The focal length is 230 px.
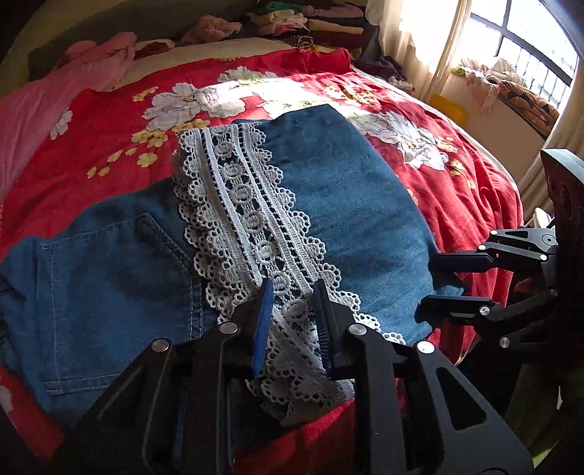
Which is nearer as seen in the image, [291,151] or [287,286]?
[287,286]

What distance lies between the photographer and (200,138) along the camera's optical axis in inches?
5.77

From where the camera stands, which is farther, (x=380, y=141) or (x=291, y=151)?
(x=380, y=141)

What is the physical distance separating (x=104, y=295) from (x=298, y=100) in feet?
1.097

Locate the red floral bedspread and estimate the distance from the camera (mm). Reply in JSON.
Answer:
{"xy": [110, 146], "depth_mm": 191}

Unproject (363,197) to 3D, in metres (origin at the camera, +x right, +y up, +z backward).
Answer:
(0.055, 0.027, -0.164)

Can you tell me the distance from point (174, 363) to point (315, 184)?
0.144 metres

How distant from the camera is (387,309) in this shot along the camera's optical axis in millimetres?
125

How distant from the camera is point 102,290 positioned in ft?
0.317

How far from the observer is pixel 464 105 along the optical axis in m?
1.057

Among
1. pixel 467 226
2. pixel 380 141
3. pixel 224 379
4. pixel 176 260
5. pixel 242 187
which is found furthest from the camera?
pixel 380 141

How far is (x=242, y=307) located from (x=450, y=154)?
13.75 inches

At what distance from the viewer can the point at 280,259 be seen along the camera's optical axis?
0.126 meters

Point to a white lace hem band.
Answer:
[252,234]

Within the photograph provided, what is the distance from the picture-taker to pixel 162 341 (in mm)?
66

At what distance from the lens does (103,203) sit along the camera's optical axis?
0.121 metres

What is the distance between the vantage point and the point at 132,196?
132 millimetres

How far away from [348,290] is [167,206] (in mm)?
127

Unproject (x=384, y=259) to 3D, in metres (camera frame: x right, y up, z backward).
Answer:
(0.062, -0.018, -0.140)
